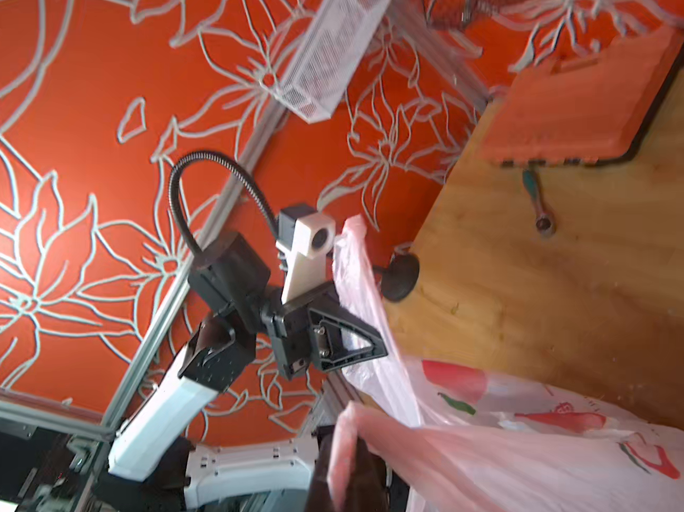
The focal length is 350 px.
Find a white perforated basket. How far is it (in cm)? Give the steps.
Location: (350, 14)
Edges: (312, 22), (365, 50)
Span in the image = sqrt((365 - 312)^2 + (50 - 22)^2) = 60 px
True span ≈ 10.3 cm
Distance from the camera = focal length * true span / span in the image = 350 * 10.3 / 60 = 60.1 cm
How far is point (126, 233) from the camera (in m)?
0.69
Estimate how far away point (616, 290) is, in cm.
45.7
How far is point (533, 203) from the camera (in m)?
0.61
